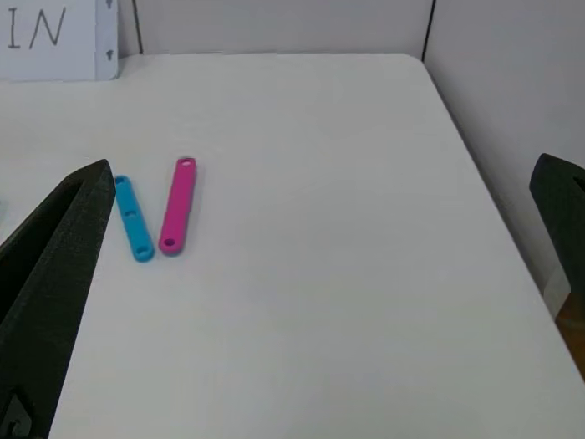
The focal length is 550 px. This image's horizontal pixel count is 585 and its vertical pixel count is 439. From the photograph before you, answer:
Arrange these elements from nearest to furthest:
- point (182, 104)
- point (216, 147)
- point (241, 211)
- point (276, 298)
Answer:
point (276, 298)
point (241, 211)
point (216, 147)
point (182, 104)

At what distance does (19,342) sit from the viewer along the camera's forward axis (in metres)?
0.08

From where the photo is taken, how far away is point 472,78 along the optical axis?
2.072 ft

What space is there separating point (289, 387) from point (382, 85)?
442 mm

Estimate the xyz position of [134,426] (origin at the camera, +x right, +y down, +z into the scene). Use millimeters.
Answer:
(-102, 134, 354)

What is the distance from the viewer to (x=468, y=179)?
55.9 cm

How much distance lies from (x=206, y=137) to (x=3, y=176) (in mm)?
209

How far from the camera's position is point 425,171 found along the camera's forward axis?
0.56 metres

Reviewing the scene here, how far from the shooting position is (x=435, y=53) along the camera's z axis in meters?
0.73

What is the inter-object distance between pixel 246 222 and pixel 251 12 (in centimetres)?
35.1

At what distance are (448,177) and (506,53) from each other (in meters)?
0.14

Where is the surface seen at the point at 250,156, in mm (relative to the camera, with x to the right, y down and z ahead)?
(-45, -66, 571)

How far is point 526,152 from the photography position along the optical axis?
531mm

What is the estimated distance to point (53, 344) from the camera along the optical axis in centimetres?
9.3

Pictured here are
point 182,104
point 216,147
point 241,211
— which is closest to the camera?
point 241,211

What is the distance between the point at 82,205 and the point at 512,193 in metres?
0.52

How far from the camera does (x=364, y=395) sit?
376mm

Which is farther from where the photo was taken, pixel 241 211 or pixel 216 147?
pixel 216 147

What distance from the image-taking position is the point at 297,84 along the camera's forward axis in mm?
689

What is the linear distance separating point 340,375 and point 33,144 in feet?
1.35

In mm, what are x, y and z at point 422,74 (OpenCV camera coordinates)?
(173, -194, 721)

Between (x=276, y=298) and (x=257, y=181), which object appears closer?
(x=276, y=298)
